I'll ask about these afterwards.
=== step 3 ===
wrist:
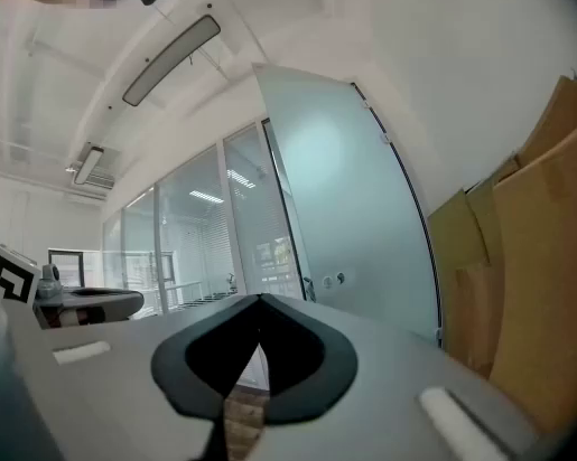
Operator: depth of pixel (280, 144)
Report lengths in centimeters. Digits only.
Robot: 63.5
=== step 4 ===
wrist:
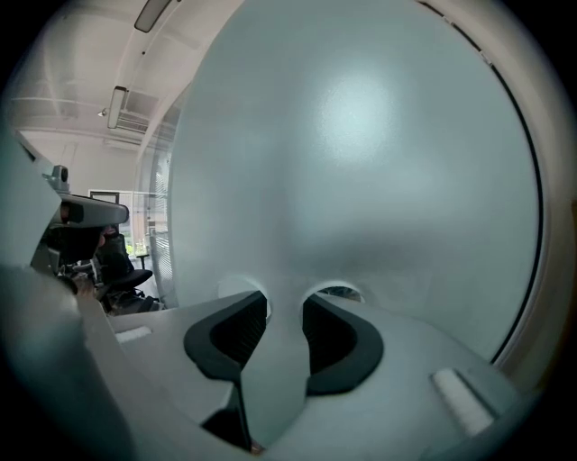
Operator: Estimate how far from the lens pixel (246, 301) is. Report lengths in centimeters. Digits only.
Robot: 7.8
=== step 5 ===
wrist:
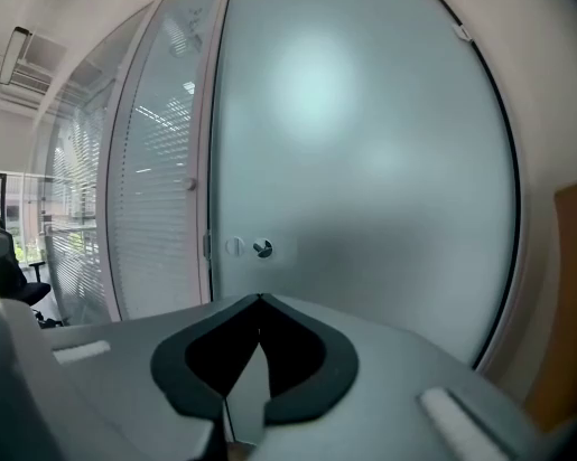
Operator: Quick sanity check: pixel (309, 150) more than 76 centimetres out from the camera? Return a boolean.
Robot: False
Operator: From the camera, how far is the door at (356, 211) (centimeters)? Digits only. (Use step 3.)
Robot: 73.1
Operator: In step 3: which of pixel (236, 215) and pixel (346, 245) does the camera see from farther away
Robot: pixel (236, 215)
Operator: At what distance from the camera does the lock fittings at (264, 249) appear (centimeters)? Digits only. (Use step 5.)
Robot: 35.0
